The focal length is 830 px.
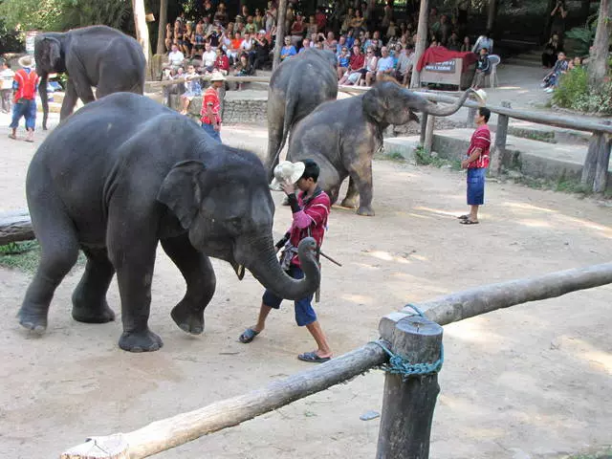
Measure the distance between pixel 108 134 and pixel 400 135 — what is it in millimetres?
13066

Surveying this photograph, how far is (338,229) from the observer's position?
30.7ft

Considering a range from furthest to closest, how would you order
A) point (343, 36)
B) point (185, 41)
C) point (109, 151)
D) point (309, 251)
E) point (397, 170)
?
1. point (185, 41)
2. point (343, 36)
3. point (397, 170)
4. point (109, 151)
5. point (309, 251)

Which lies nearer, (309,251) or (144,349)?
(309,251)

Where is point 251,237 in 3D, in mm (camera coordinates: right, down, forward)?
(-341, 50, 5125)

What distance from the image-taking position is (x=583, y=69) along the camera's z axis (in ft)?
56.9

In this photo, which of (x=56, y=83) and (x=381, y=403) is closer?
(x=381, y=403)

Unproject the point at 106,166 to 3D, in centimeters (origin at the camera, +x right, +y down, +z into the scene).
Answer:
(-134, -42, 557)

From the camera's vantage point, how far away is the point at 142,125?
223 inches

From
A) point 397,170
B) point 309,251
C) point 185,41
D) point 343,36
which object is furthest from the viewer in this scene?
point 185,41

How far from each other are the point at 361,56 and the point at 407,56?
53.9 inches

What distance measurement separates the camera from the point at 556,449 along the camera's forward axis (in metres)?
4.55

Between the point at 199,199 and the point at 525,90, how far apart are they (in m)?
15.9

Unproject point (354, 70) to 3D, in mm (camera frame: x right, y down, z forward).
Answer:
(1230, -4055, 21062)

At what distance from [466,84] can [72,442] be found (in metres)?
17.3

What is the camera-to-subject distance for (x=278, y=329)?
6305mm

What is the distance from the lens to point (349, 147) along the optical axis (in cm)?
992

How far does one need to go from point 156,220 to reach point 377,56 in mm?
16192

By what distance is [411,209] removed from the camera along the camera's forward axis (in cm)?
1066

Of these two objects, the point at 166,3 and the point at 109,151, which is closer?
the point at 109,151

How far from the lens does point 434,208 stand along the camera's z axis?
10.8 metres

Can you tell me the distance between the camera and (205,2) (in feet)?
93.4

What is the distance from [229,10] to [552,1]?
37.3 feet
